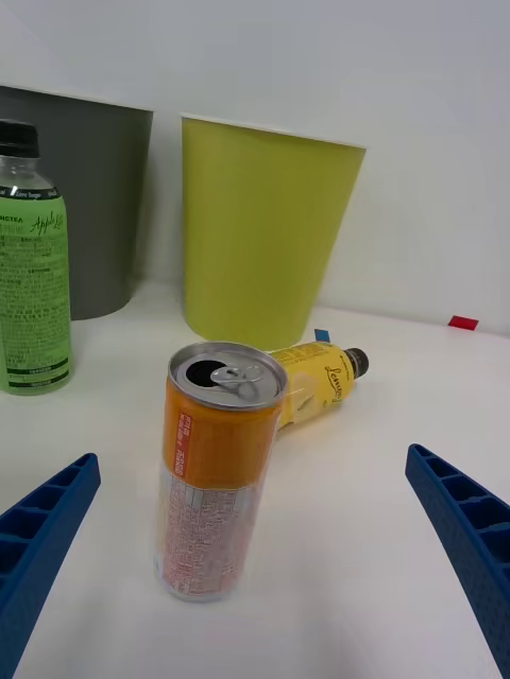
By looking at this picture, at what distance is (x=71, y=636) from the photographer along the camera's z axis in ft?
0.654

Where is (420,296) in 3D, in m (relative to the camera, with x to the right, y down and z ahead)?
(0.253, -0.067, 0.630)

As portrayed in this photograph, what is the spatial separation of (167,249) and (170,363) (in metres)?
0.455

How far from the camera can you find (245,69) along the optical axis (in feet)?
1.606

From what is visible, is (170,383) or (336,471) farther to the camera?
(336,471)

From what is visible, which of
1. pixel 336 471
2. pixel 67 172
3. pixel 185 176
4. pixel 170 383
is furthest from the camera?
pixel 185 176

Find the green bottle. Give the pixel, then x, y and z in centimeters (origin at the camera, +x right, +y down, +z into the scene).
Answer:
(32, 266), at (-15.9, -5.3, 29.8)

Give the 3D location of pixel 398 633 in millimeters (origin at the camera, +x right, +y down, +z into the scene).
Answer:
(79, 160, 225)

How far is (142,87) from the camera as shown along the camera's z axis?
501mm

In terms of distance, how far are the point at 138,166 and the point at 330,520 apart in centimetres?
39.8

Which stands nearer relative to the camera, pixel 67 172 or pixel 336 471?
pixel 336 471

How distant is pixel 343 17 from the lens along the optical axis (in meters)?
0.462

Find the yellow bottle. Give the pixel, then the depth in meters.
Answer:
(308, 387), 0.338 meters

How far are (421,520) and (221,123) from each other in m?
0.358

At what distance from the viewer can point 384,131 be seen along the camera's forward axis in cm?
51.9

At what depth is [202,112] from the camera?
51.4 centimetres

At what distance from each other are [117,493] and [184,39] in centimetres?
49.3

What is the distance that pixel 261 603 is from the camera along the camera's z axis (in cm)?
22.7

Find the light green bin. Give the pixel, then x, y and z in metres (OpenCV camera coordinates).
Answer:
[265, 234], at (0.011, -0.103, 0.406)

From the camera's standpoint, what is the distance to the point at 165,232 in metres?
0.590

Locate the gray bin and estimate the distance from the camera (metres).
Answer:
(89, 203), 0.417 metres
